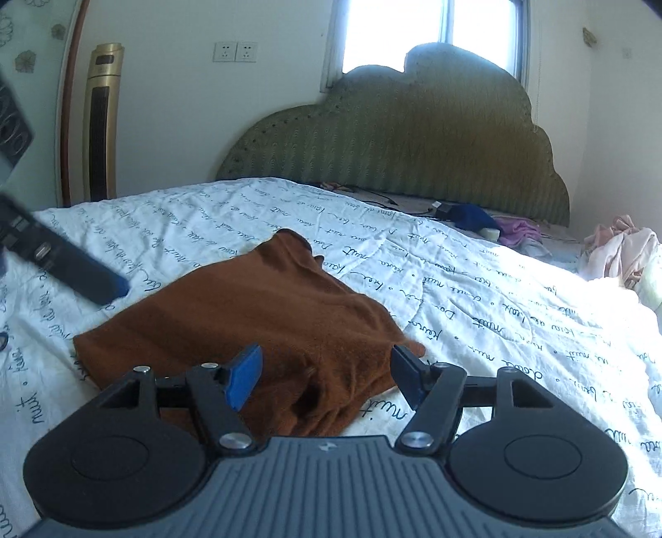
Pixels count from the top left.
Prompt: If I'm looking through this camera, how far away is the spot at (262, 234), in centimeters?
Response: 51.2 cm

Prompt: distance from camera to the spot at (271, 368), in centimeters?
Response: 19.1 cm

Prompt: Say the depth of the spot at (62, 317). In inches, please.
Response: 9.2 in

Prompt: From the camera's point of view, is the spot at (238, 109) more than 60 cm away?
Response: yes

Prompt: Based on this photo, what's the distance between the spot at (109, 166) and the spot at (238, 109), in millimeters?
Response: 546 mm

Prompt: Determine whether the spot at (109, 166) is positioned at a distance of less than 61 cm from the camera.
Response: no

